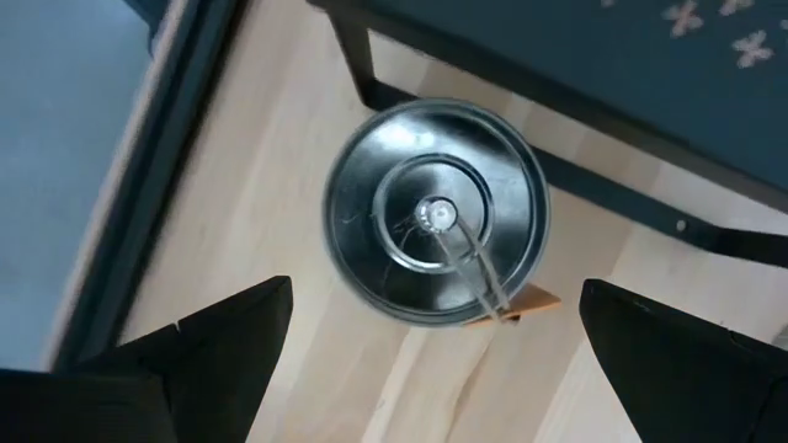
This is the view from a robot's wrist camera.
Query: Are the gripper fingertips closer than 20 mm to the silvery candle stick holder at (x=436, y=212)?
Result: No.
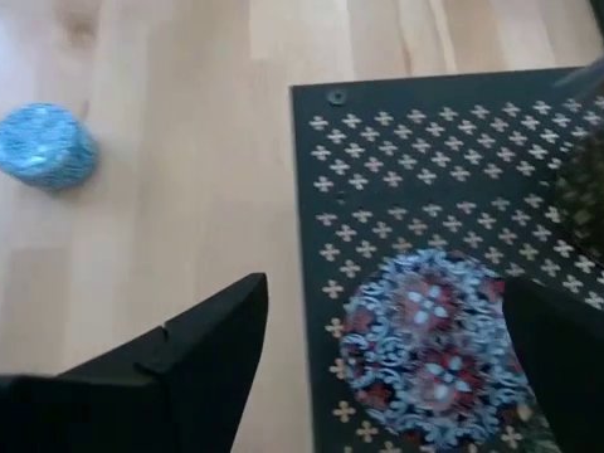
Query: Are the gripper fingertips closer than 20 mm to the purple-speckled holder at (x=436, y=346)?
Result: No.
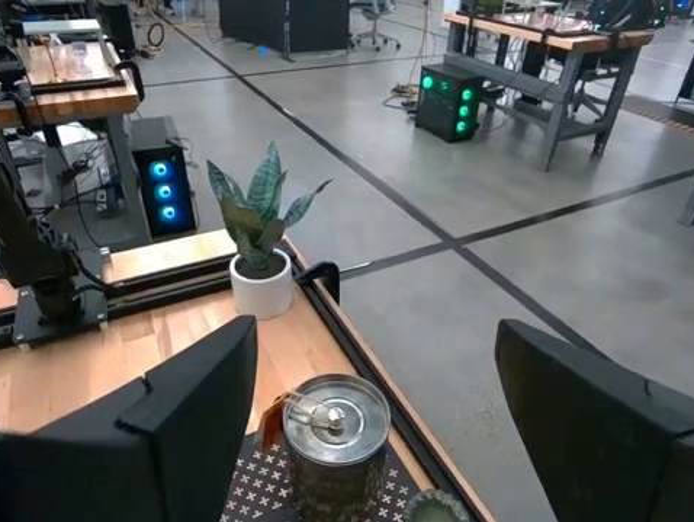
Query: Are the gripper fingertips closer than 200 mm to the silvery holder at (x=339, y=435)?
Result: No.
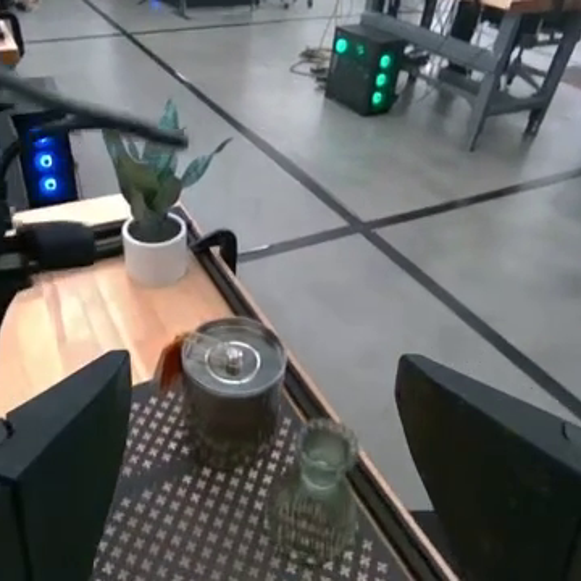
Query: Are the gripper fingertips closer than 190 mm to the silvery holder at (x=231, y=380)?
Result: No.
